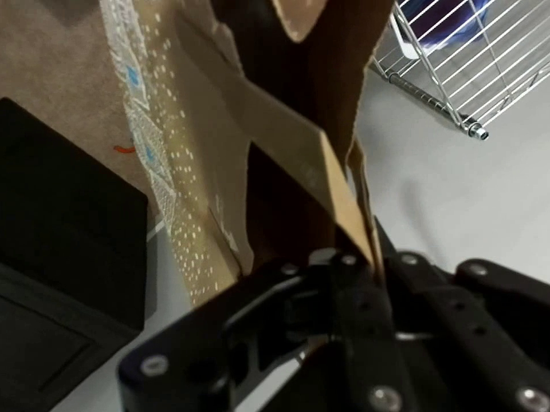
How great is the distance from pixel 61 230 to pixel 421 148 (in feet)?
3.239

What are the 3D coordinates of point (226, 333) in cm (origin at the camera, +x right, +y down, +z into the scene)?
(-1.1, 2.9, 9.5)

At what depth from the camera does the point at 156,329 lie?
1.343 metres

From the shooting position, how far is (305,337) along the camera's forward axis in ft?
0.409

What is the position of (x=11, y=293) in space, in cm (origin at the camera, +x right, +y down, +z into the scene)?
(-63.0, 20.9, 101.9)

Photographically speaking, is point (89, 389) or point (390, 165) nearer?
point (390, 165)

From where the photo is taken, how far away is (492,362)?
0.251 ft

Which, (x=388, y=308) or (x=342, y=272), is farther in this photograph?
(x=342, y=272)

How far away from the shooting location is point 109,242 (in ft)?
4.395

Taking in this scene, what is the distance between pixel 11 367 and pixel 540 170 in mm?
1337

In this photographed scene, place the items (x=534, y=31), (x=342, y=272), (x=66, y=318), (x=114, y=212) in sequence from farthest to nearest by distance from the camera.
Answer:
(x=114, y=212) → (x=66, y=318) → (x=534, y=31) → (x=342, y=272)

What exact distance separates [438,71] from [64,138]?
128.1 cm

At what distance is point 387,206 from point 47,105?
1.207 meters

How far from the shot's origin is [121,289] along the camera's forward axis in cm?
122.0

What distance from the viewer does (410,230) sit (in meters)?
0.878

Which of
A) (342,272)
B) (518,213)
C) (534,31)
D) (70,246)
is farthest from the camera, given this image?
(70,246)

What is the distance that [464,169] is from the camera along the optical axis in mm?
870

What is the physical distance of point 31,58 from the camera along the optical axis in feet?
4.505

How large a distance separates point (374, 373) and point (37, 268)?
1.133m

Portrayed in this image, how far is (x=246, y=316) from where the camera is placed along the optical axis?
4.00 inches

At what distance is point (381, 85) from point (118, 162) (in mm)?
1023

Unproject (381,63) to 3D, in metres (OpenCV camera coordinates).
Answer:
(0.259, -0.344, 1.012)

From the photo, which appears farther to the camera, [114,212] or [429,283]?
[114,212]
